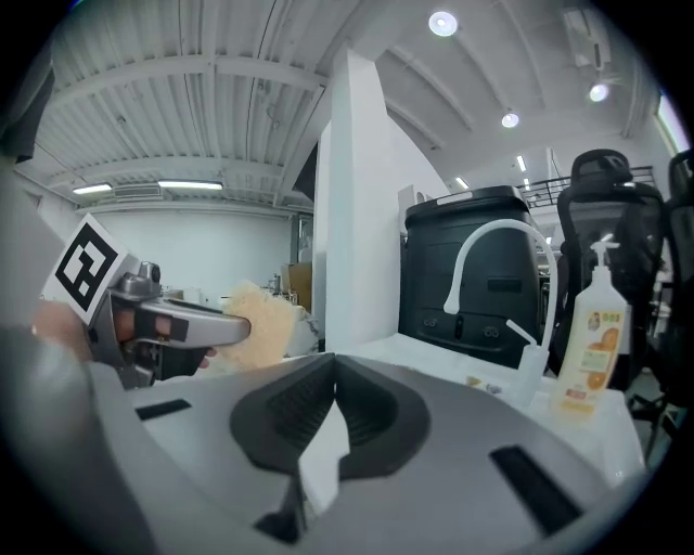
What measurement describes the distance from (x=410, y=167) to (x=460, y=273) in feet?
8.911

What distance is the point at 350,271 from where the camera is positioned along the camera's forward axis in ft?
1.823

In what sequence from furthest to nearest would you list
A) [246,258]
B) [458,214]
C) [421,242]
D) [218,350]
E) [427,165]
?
[246,258], [427,165], [421,242], [458,214], [218,350]

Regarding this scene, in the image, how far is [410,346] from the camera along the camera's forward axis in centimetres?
50.8

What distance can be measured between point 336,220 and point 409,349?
0.551 m

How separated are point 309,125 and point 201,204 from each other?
3131 millimetres

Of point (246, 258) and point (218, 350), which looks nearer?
point (218, 350)

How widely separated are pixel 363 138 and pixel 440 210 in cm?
44.3

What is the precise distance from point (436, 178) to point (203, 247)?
4981 millimetres

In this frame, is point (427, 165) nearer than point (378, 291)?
No

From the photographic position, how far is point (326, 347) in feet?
2.329

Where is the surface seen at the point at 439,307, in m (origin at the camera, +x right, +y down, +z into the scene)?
(0.383, 0.121, 0.572)

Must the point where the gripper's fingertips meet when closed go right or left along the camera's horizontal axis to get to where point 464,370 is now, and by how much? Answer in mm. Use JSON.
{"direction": "right", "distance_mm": 333}

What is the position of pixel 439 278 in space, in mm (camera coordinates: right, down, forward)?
(385, 7, 579)

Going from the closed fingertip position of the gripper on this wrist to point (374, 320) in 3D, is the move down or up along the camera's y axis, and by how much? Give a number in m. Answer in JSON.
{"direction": "down", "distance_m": 0.111}

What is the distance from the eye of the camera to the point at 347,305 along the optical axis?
0.568 metres

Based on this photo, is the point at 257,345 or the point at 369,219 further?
the point at 369,219

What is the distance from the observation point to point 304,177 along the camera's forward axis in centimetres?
230.3

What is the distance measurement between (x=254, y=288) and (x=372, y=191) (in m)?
0.585

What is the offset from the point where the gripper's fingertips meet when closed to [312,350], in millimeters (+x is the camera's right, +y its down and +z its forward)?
(-134, 328, 682)

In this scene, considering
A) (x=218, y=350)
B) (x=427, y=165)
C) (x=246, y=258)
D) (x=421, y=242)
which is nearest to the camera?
(x=218, y=350)

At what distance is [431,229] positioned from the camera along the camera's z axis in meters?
0.610

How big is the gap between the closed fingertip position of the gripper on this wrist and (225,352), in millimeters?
126

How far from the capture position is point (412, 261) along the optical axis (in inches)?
26.90

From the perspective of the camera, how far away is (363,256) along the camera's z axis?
0.562m

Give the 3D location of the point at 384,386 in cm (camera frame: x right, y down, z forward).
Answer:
(2.0, 5.1, 6.7)

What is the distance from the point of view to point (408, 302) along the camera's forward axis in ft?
2.269
